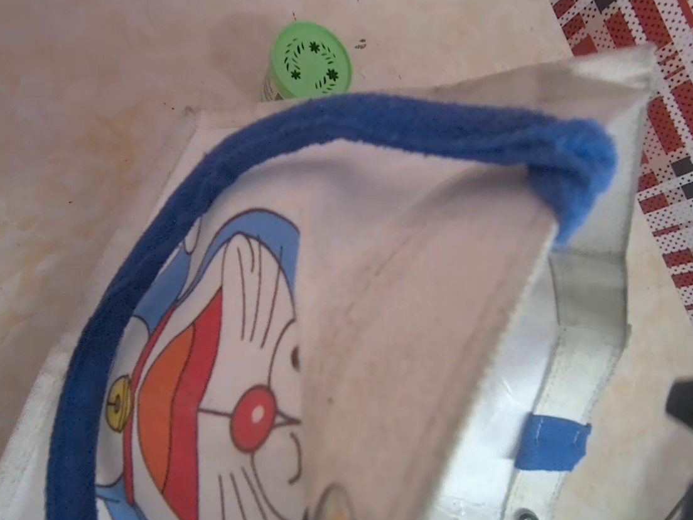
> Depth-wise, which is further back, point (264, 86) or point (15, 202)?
Point (264, 86)
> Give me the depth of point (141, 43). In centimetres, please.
~34.6 centimeters
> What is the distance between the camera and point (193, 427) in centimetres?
~13.8 centimeters
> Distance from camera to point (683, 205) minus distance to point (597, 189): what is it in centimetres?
~50.2 centimeters
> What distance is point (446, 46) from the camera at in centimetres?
~48.5 centimeters
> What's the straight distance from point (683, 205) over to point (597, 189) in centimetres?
~64.5 centimeters
